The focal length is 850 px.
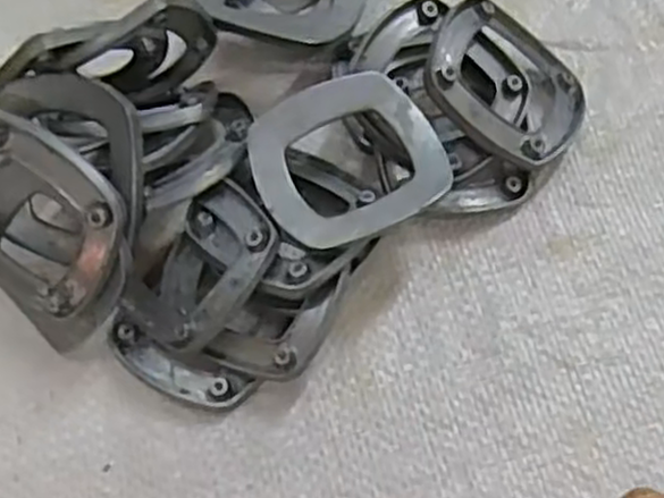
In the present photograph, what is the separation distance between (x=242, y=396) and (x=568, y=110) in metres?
0.157

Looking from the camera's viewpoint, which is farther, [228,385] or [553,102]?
[553,102]

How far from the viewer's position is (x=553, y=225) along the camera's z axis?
0.301 m

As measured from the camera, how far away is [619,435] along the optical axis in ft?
0.883

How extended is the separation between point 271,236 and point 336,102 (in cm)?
5.2

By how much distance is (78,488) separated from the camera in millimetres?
275

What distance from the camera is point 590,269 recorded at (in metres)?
0.294

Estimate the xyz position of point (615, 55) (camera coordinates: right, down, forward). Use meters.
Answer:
(0.111, -0.075, 0.330)

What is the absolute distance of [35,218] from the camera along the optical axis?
289mm

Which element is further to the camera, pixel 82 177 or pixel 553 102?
pixel 553 102

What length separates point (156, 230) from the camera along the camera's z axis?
1.025ft

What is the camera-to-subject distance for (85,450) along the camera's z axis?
0.280m

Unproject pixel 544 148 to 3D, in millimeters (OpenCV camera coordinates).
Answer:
(75, -36, 300)

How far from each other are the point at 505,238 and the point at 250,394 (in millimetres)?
105

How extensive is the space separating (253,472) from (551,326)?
111mm

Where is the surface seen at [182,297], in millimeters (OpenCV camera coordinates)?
(-51, 17, 289)

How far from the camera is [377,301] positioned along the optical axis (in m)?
0.296

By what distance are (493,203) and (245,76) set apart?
0.112 m

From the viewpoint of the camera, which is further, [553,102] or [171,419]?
[553,102]

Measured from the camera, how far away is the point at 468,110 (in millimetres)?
296

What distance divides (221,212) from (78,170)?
0.159 feet
